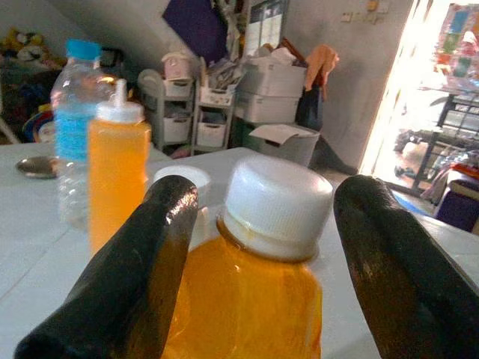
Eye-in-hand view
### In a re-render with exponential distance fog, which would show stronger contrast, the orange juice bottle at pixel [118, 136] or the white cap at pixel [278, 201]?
The white cap

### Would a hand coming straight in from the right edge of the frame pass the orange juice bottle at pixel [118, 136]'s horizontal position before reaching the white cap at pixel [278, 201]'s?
No

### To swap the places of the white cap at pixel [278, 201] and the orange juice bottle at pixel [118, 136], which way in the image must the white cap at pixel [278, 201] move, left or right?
Left

